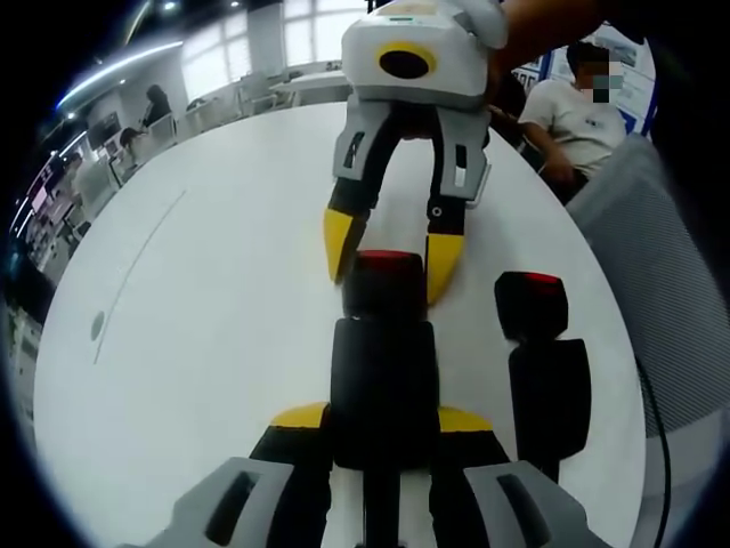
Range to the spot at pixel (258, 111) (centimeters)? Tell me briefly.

The camera sees the spot at pixel (258, 111) at a depth of 175.4 centimeters.

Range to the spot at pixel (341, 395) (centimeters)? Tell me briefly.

The camera sees the spot at pixel (341, 395) at a depth of 10.4 centimeters.

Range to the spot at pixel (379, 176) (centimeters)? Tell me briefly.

The camera sees the spot at pixel (379, 176) at a depth of 15.6 centimeters.

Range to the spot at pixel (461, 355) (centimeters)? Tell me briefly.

The camera sees the spot at pixel (461, 355) at a depth of 14.2 centimeters.

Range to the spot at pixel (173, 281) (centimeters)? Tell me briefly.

The camera sees the spot at pixel (173, 281) at a depth of 17.3 centimeters.

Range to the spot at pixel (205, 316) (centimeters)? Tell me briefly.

The camera sees the spot at pixel (205, 316) at a depth of 15.4 centimeters.

